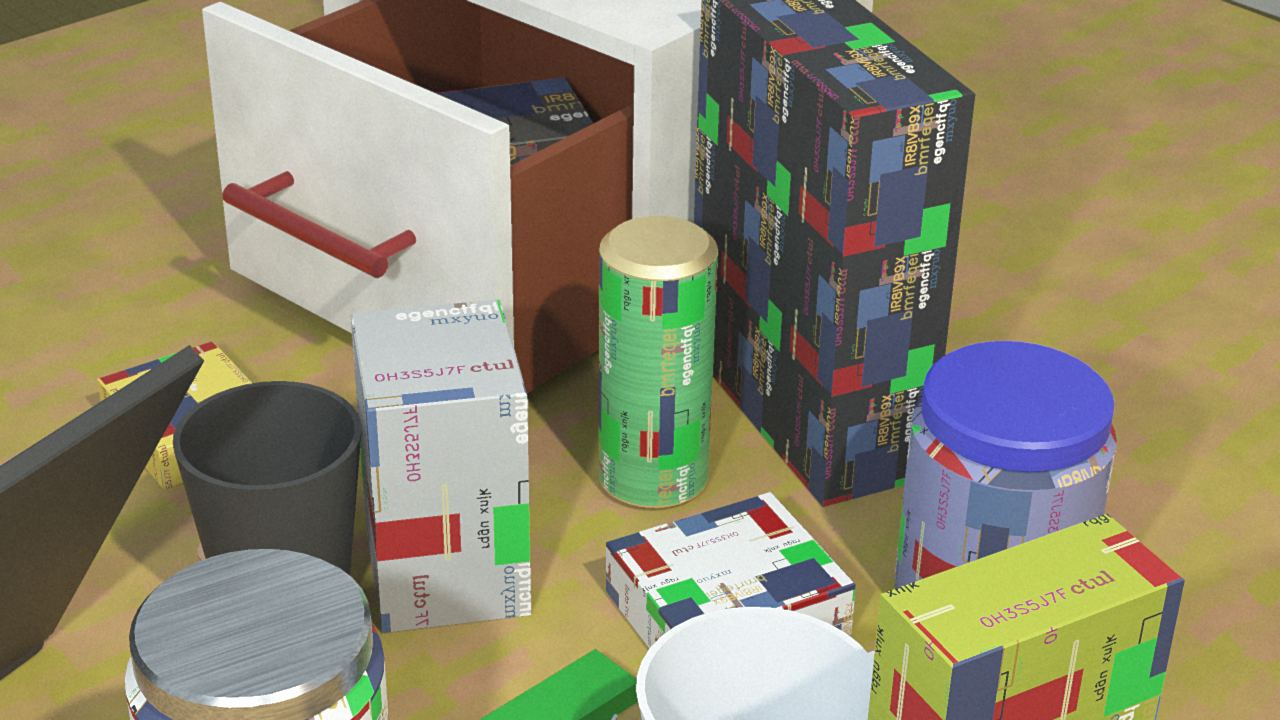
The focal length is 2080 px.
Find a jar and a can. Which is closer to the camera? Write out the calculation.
Jar: at (1002, 454), depth ≈ 84.3 cm
Can: at (656, 360), depth ≈ 93.3 cm
Compare the depths: 84.3 < 93.3
Answer: jar
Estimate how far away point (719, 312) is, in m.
1.052
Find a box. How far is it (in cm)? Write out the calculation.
Position in the image: (725, 569)
Endpoints: (606, 577), (834, 561)
Size in pixels = √((834 − 606)² + (577 − 561)²) = 229 px
True size ≈ 10.1 cm
Depth = focal length × true size ÷ size in pixels = 2080 × 10.1 ÷ 229 = 91.7 cm
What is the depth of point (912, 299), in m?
0.941
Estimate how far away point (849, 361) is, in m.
0.945
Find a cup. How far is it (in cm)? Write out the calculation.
Position in the image: (267, 453)
Endpoints: (179, 467), (357, 481)
Size in pixels = √((357 − 179)² + (481 − 467)²) = 179 px
True size ≈ 7.2 cm
Depth = focal length × true size ÷ size in pixels = 2080 × 7.2 ÷ 179 = 83.7 cm
